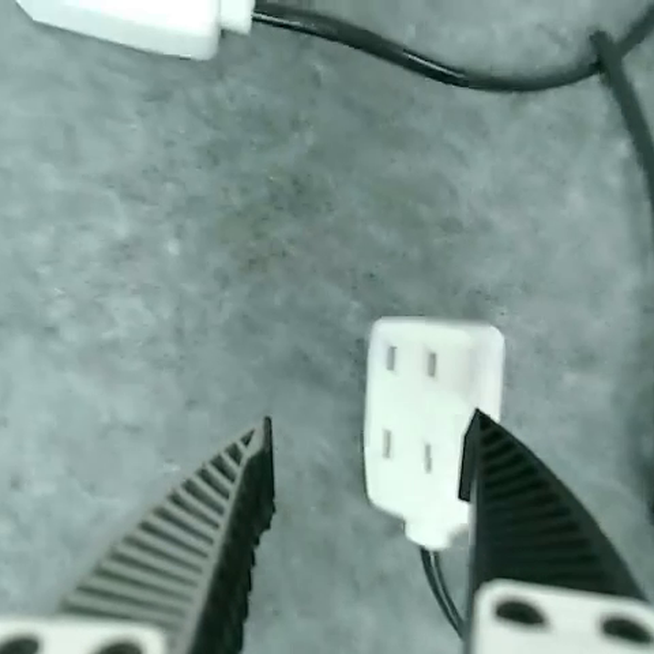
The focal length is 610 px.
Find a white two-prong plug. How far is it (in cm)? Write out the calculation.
Location: (436, 371)
Edges: (421, 546), (439, 320)
Apparent size = √((439 - 421)² + (546 - 320)²) = 227 px
Physical size ≈ 6.1 cm
Depth = focal length × physical size / apparent size = 610 × 6.1 / 227 = 16.4 cm
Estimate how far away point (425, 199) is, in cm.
16.9
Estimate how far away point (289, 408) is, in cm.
16.6
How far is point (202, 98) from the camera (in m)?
0.161
